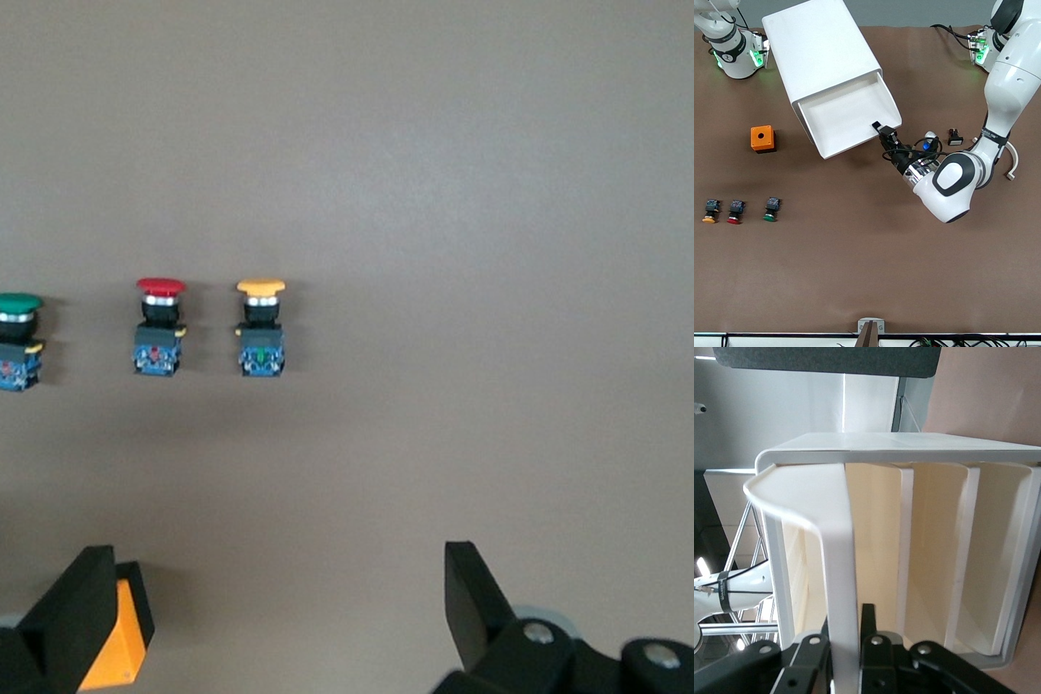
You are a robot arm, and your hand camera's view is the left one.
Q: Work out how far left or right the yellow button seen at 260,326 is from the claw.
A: Left: 3.2 centimeters.
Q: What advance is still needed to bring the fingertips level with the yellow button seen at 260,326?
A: 30.5 centimeters.
